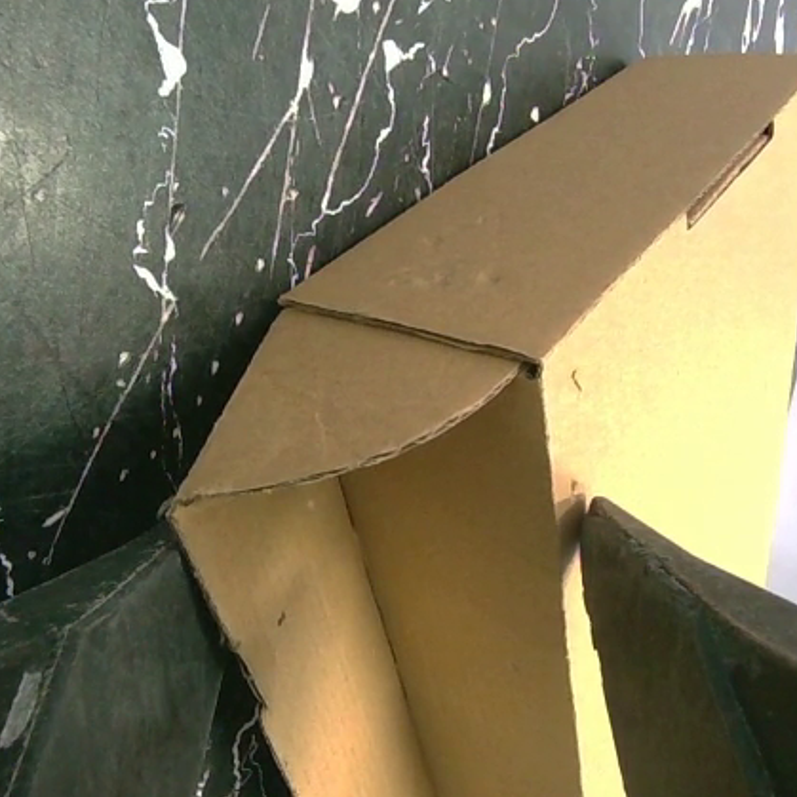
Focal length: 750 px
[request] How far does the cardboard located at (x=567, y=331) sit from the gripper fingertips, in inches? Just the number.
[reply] 2.0
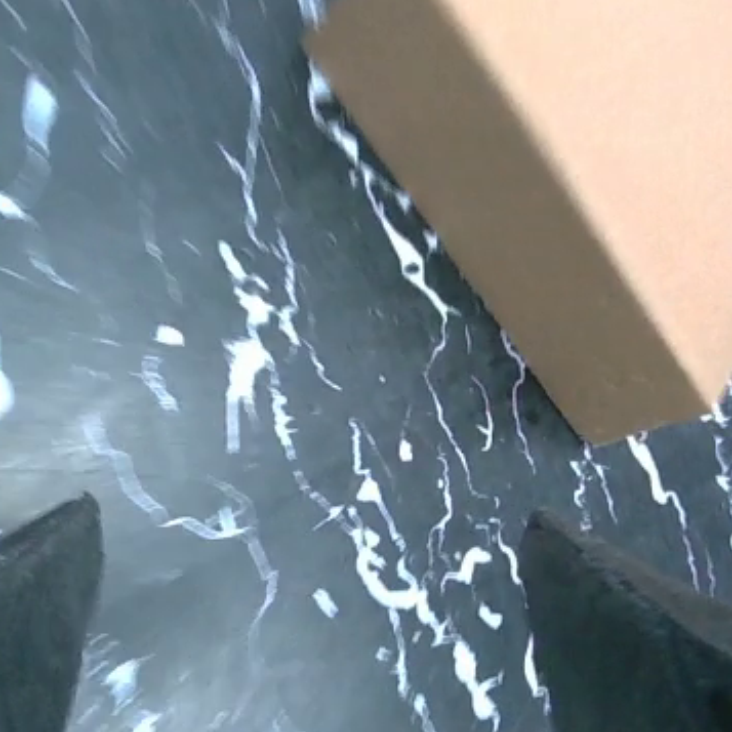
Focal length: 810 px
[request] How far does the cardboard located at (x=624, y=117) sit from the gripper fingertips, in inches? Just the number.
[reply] 7.6
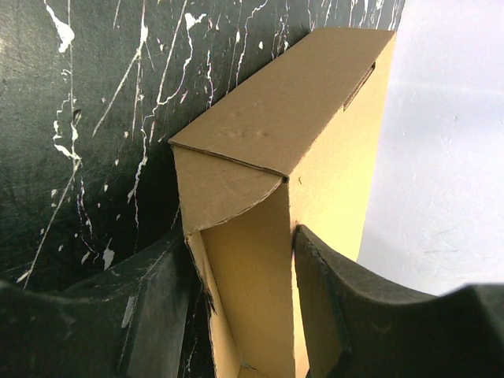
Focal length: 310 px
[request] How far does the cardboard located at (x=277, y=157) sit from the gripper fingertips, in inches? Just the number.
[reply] 1.8
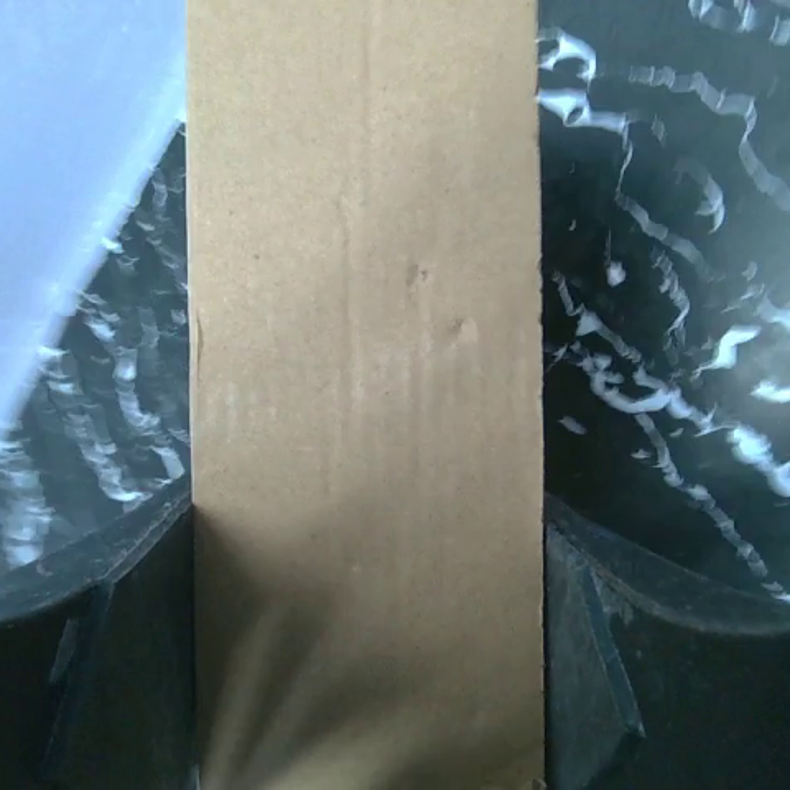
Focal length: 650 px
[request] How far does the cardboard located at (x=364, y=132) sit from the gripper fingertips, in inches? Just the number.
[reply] 3.0
